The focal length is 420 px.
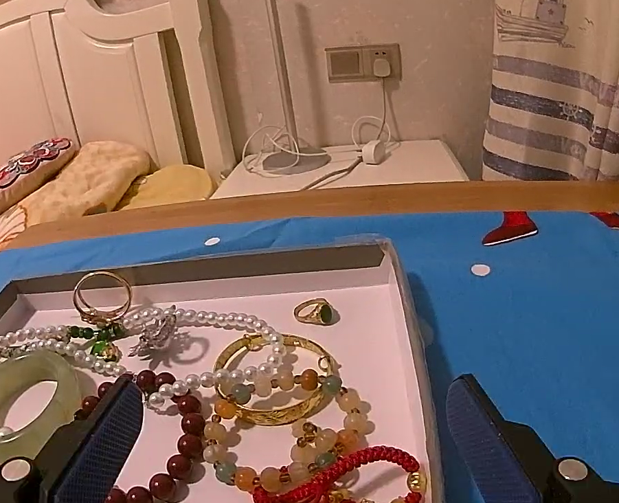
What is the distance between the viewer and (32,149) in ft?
2.842

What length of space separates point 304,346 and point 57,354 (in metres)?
0.144

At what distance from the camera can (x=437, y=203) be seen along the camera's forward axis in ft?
1.162

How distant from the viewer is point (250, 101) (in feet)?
3.314

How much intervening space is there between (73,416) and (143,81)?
97.9 cm

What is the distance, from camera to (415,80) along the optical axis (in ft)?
3.080

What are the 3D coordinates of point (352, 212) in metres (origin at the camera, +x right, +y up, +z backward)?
(0.035, 0.032, -0.348)

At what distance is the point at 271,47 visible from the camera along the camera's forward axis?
93.7 cm

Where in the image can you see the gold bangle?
(279, 415)

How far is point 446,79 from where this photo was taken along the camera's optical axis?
0.925m

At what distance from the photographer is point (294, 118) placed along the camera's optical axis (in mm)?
947

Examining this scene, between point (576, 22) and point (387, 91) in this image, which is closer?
point (576, 22)

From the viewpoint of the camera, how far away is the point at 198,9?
2.743 ft

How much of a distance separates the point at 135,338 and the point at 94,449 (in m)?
0.184

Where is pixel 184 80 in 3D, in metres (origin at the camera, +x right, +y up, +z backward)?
(-0.308, 0.429, -0.965)

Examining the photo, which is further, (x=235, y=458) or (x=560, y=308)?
(x=560, y=308)

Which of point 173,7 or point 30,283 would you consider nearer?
point 30,283

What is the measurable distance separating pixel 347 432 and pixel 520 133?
2.169ft

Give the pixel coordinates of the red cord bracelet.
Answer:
(341, 477)
